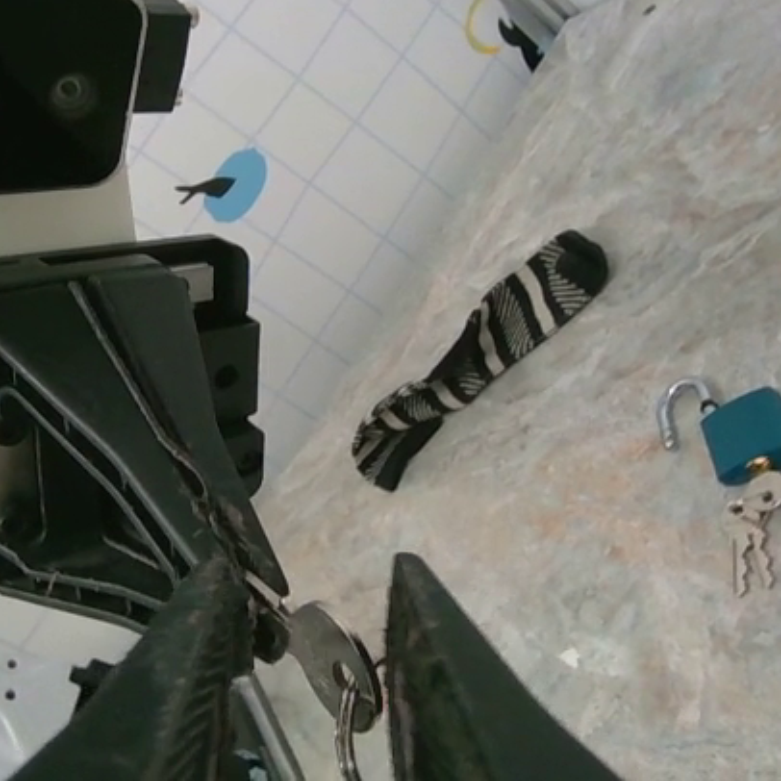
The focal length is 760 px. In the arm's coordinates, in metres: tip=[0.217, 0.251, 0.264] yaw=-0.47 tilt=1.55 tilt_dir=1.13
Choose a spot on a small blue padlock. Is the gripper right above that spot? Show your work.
Small blue padlock: pixel (753, 435)
Going straight down, the gripper lands: right of the image
Error right in the image: about 0.022 m (measured in the arm's xy plane; from this camera angle, the point appears left of the landing spot)
Error up in the image: about 0.205 m
Image right, in the arm's axes = (cos(yaw), sin(yaw)) = (cos(-0.47), sin(-0.47)) = (0.892, -0.453)
Image up, in the arm's axes = (-sin(yaw), cos(yaw)) = (0.453, 0.892)
Move = error right * image right + error up * image up = 0.022 * (0.892, -0.453) + 0.205 * (0.453, 0.892) = (0.112, 0.173) m
Target = tip + move = (0.217, 0.251) + (0.112, 0.173) = (0.329, 0.424) m
Length of the move = sqrt(0.112^2 + 0.173^2) = 0.206 m
Lined up (within 0.02 m)? 0.206 >= 0.02, so no
